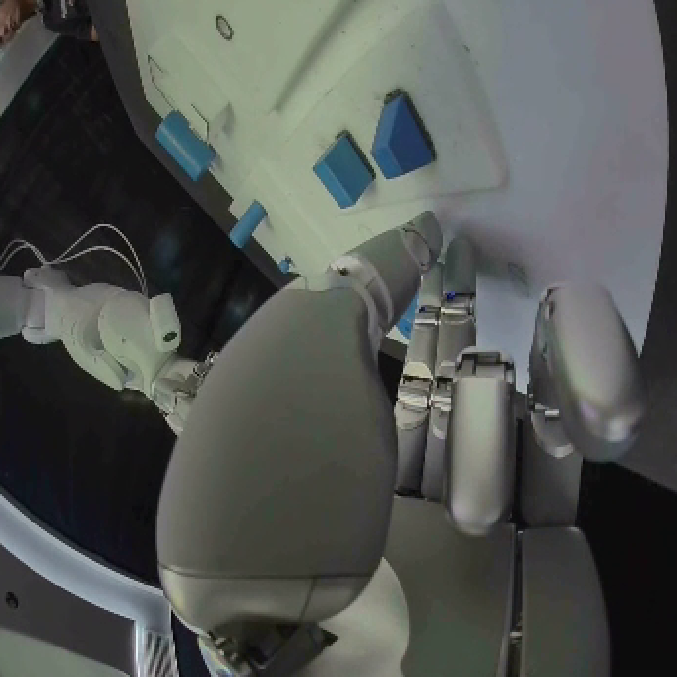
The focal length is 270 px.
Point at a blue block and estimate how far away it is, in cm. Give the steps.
Location: (402, 142)
Edge pixels: (381, 108), (412, 170)
Size in the image = √((412 - 381)² + (170 - 108)²) = 69 px
Actual size ≈ 2.0 cm
Distance = focal length · actual size / size in the image = 270 · 2.0 / 69 = 7.8 cm
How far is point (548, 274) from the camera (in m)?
0.097
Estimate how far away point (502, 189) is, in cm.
8.3
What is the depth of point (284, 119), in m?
0.122
